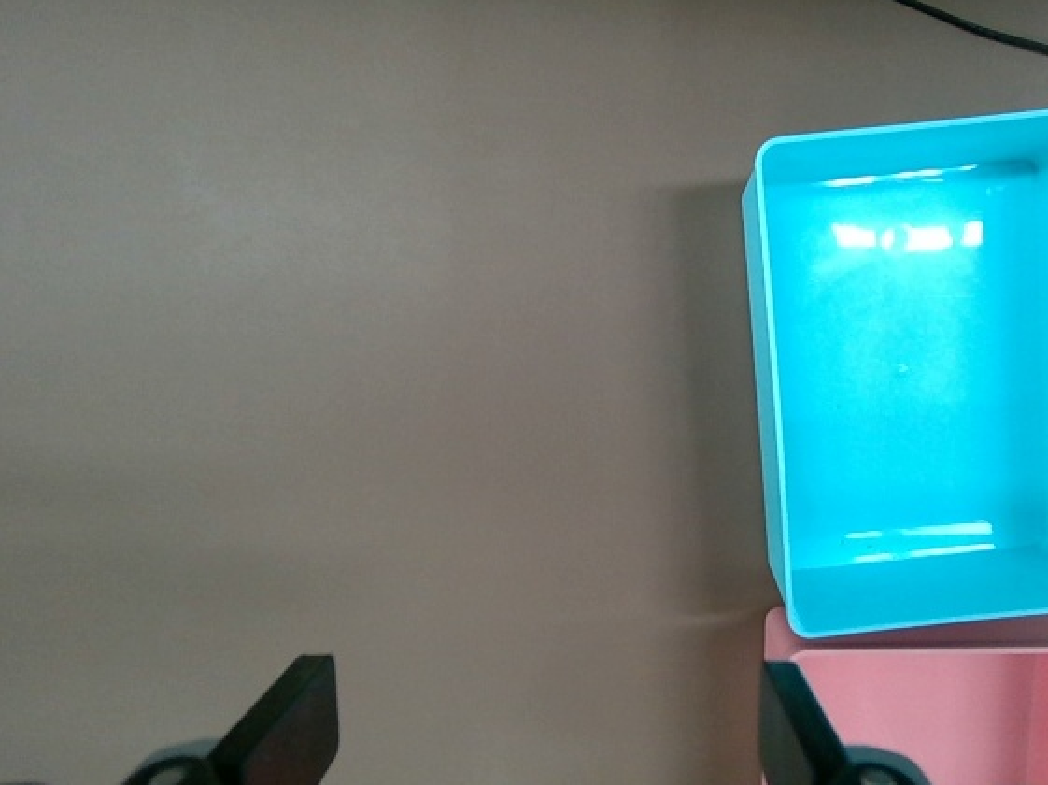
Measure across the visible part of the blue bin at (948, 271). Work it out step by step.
Physical size ≈ 31.7 cm
Opposite edges: (942, 121), (979, 617)
Size in the image = √((979 - 942)² + (617 - 121)²) = 497 px
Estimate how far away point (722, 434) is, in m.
0.556
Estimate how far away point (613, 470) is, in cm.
55.9
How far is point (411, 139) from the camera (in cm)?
53.3
